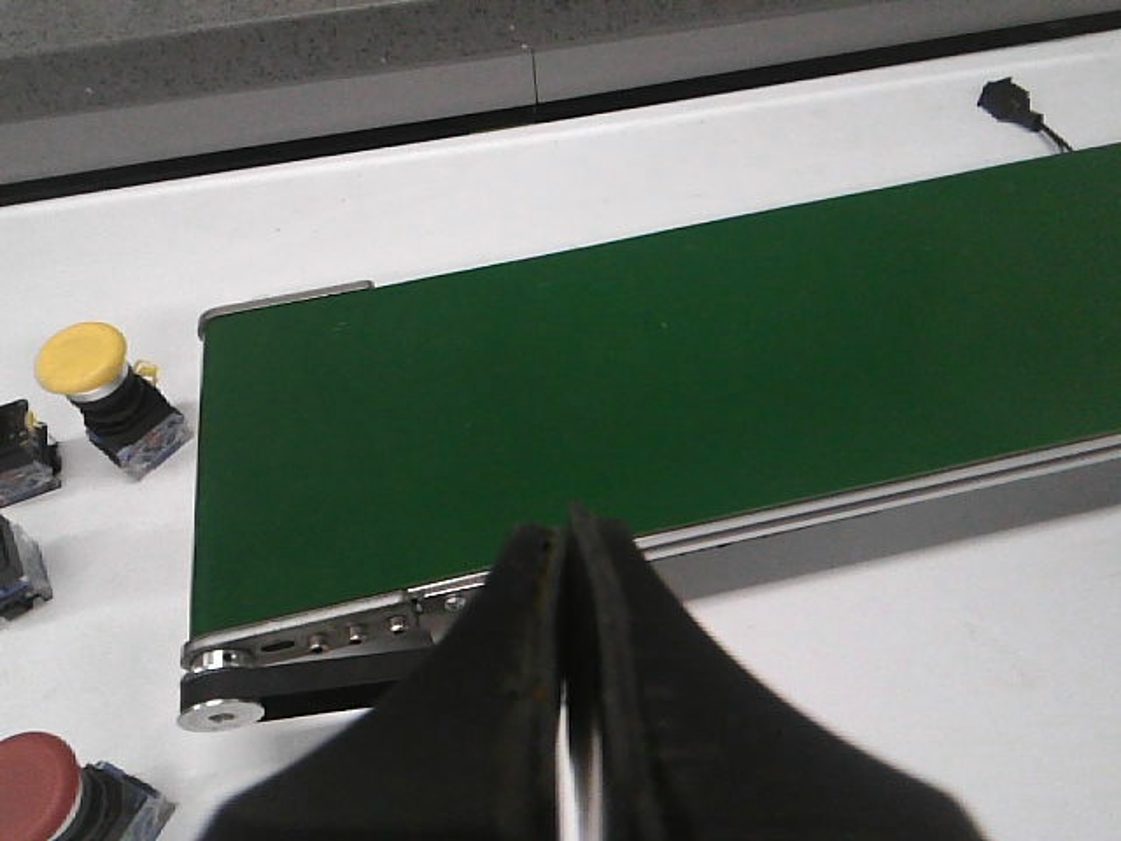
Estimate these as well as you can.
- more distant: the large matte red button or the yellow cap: the yellow cap
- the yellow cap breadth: 36 millimetres
